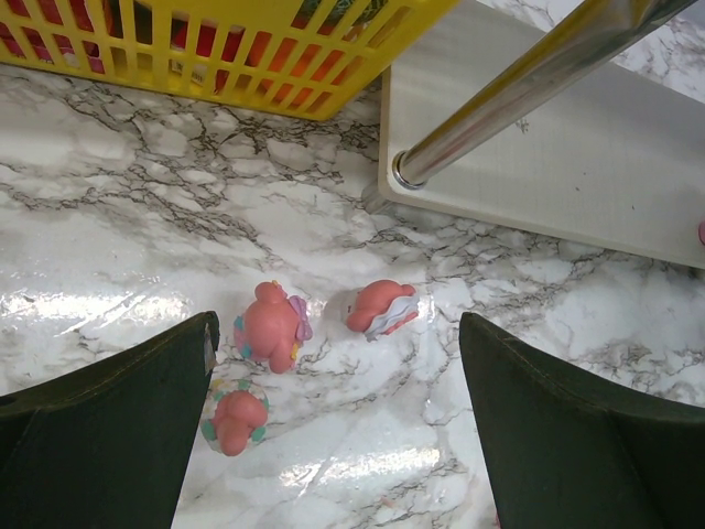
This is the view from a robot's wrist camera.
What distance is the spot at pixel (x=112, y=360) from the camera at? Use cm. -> approx. 10.0 cm
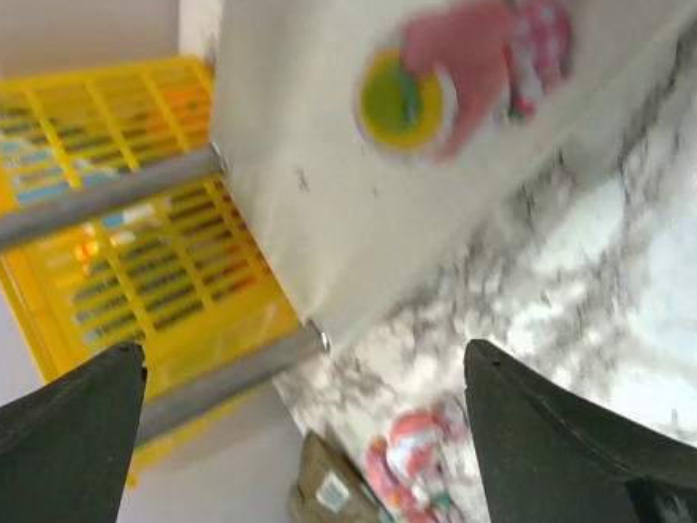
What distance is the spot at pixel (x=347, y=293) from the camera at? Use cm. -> approx. 37.6 cm
